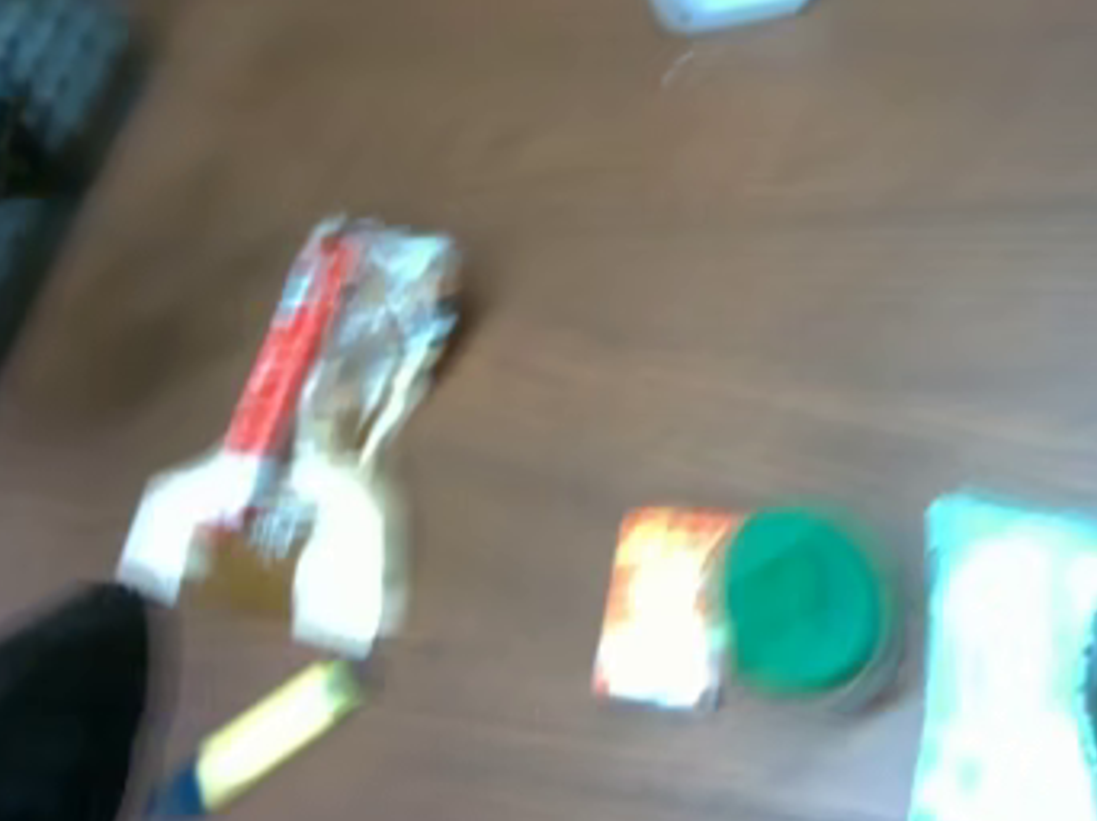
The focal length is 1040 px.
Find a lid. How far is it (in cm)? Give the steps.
Pixel: (803, 582)
Opposite edges: (805, 511), (805, 694)
Size in the image = 694 − 511 = 183 px
Real size ≈ 6.2 cm
Depth = focal length × real size ÷ size in the image = 1040 × 6.2 ÷ 183 = 35.2 cm
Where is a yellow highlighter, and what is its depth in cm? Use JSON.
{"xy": [296, 713], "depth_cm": 50.8}
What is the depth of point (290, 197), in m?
0.677
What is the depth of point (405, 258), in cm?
57.3
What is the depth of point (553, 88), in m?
0.633
